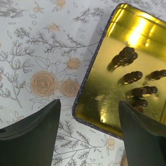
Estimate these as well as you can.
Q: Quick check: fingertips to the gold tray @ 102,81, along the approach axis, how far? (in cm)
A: 7.3 cm
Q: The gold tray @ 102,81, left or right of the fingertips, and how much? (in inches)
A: Right 0.7 in
